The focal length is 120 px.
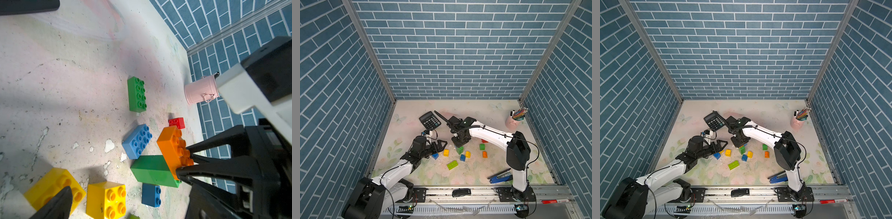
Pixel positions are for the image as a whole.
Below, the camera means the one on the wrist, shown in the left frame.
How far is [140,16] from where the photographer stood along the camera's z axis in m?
0.37

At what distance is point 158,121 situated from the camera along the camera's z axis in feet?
1.08

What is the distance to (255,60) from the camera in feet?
0.30

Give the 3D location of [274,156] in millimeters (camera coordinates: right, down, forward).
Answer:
(111, 38, 119)

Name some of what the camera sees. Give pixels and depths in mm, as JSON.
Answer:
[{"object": "green brick", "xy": [151, 171], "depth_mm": 190}]

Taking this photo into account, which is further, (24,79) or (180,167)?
(180,167)

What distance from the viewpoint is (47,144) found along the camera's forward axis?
4.71 inches

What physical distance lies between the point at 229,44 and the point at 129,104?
0.75 m

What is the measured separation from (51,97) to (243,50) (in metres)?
0.86

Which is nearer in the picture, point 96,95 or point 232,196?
point 232,196

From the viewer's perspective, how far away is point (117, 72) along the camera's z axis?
0.784ft

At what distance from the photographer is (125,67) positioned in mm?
264

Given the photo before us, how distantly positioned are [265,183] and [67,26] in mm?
273

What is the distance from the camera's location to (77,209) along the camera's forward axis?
128 millimetres

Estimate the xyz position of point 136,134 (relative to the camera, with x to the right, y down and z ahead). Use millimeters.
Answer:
(-18, 43, 217)

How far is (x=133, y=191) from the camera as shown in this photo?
0.20 meters

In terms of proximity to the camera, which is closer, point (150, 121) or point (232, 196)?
point (232, 196)

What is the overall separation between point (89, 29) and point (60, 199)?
22.9 cm
